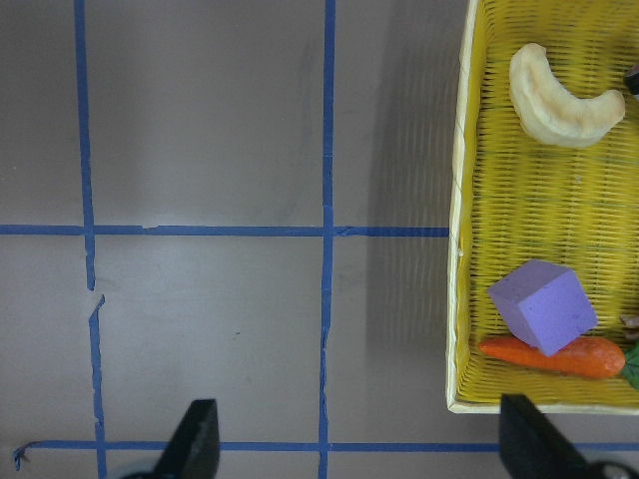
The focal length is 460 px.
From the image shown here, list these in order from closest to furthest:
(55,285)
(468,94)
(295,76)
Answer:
(468,94), (295,76), (55,285)

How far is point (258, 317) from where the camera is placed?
49.0cm

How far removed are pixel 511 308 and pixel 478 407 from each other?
95mm

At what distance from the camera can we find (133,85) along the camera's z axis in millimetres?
457

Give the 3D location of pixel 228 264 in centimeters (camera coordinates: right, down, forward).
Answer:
(-9.6, 2.5, 48.2)

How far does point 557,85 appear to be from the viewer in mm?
421

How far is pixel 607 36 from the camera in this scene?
44.5 centimetres

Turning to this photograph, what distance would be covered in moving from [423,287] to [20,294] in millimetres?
425

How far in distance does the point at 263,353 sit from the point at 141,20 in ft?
1.170

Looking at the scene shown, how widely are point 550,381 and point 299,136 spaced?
351 millimetres

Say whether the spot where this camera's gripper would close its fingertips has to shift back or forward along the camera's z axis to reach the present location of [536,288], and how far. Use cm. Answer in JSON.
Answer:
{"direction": "forward", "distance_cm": 25.5}

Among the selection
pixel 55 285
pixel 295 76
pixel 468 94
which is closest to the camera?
pixel 468 94

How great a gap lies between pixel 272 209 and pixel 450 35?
0.804 feet

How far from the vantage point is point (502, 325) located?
478mm

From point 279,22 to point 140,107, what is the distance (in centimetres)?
16.0

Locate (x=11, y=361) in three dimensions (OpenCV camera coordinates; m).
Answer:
(-0.334, 0.130, 0.498)

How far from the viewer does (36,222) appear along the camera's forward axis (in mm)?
476

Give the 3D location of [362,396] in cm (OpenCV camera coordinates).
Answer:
(4.6, 16.9, 50.3)

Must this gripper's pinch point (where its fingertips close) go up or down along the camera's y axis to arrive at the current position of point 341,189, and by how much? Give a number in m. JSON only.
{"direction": "up", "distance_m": 0.111}

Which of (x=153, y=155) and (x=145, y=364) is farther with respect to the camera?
(x=145, y=364)

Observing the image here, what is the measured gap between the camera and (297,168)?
46.9 centimetres

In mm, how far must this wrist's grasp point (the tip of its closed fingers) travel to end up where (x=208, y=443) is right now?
52

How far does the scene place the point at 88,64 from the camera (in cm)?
45.4

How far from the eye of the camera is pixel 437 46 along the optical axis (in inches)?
17.84

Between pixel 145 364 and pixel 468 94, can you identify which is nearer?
pixel 468 94

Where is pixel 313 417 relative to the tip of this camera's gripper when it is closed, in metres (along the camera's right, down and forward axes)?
(-0.021, 0.135, 0.345)
